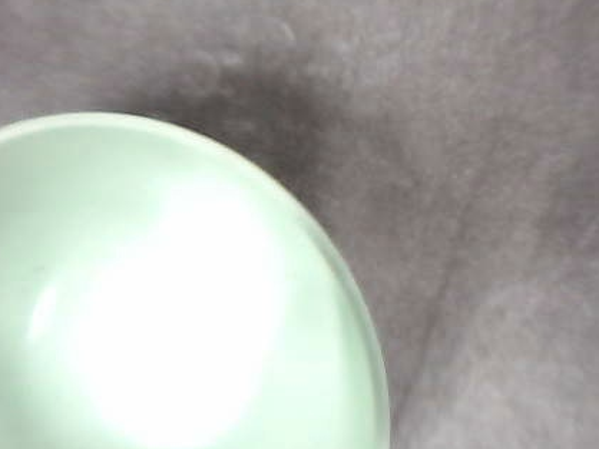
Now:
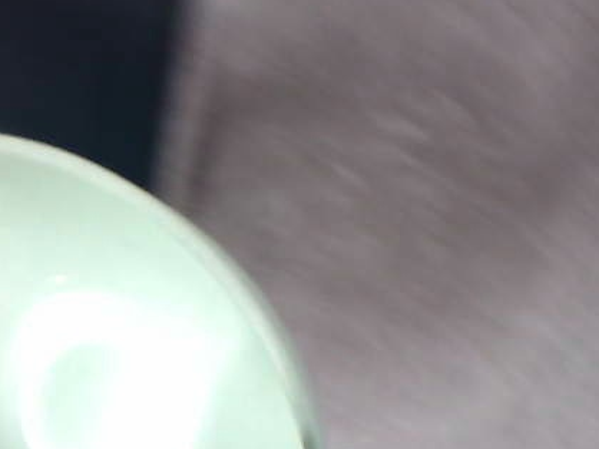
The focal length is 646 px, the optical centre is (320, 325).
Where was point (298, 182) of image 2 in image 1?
hidden
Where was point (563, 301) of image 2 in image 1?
[434, 243]
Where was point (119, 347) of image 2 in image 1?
out of view
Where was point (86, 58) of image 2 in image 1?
out of view
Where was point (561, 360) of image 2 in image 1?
[441, 316]
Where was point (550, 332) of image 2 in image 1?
[424, 282]
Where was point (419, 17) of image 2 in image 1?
out of view
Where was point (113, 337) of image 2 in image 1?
out of view
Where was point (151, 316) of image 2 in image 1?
out of view
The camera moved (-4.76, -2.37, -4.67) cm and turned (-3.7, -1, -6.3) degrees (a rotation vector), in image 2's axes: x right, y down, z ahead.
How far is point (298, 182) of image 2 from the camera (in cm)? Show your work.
Match in image 1: hidden, so can't triangulate
Estimated depth ≈ 24.3 cm
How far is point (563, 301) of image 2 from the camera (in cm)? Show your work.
Match in image 1: (434, 243)
Lens distortion: small
Corrected for the turn = (434, 243) rotated by (3.7, 1, 6.3) degrees = (458, 214)
Shift in x = 458 − 563 = -105 px
Pixels from centre = 458 − 320 = 138 px
Depth = (focal length × move right − pixels from centre × move ahead) ÷ shift = (646 × (-4.76) − 138 × (-4.67)) ÷ (-105) = (-3074.96 − (-644.46)) ÷ (-105) = -2430.5 ÷ (-105) = 23.1 cm
